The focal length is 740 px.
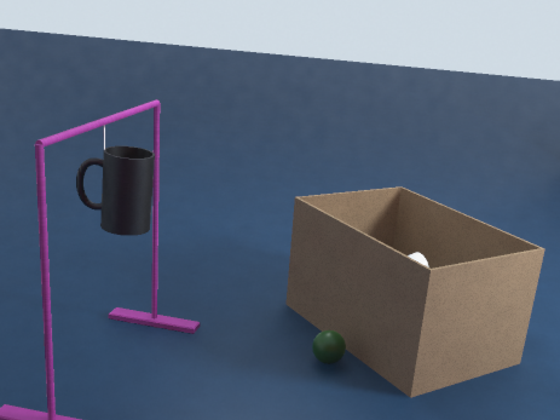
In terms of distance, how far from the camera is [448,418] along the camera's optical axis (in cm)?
110.5

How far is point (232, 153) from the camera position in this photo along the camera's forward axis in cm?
261.3

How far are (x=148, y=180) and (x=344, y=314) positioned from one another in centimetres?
43.2

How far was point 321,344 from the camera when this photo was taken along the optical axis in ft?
3.998

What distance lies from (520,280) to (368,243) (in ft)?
0.866

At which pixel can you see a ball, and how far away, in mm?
[329, 346], 1214 mm

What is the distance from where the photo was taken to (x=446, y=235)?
1.416m

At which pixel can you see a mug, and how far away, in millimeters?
[122, 189], 1053 millimeters

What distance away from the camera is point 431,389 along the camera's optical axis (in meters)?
1.176

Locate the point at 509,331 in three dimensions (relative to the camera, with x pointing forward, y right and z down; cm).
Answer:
(124.0, 39.4, 20.7)

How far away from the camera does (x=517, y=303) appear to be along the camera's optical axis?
4.024ft

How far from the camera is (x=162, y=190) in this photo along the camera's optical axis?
2125mm

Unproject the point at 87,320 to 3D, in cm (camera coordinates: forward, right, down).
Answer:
(134.0, -33.9, 19.6)

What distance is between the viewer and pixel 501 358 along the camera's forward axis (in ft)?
4.109
